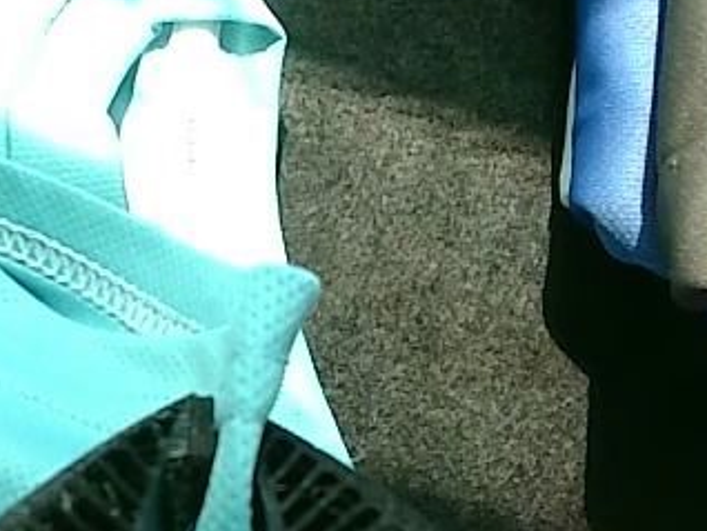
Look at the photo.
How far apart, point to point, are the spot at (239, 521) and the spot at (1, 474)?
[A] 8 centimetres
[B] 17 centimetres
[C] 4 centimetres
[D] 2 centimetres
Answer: C
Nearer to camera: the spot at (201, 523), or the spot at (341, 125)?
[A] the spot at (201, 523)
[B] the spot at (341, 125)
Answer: A
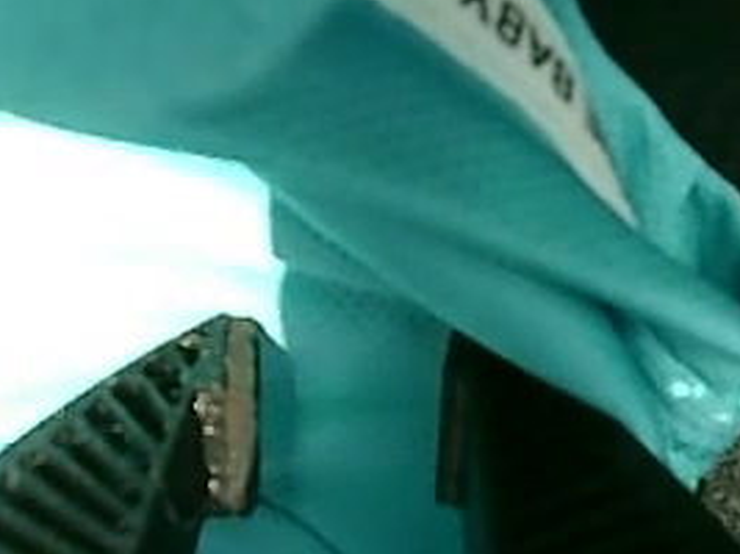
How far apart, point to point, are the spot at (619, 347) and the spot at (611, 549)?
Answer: 3 centimetres
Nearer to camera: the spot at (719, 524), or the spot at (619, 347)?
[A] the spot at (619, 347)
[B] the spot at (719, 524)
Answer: B
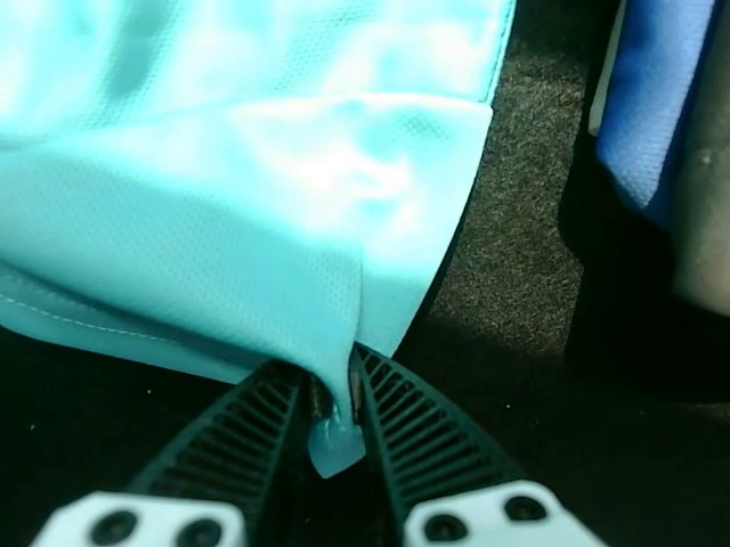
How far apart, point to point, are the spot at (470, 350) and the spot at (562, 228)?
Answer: 5 centimetres
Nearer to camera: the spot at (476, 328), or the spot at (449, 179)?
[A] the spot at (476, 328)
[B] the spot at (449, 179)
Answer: B
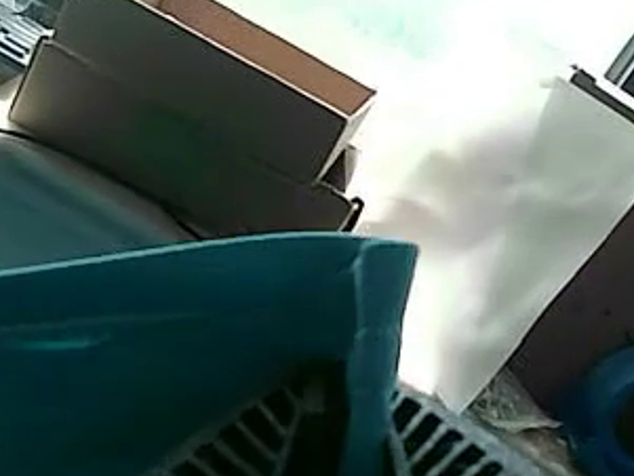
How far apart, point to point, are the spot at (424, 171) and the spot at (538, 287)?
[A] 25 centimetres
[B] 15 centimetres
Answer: B
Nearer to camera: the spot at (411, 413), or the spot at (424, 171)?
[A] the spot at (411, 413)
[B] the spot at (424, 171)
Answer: A
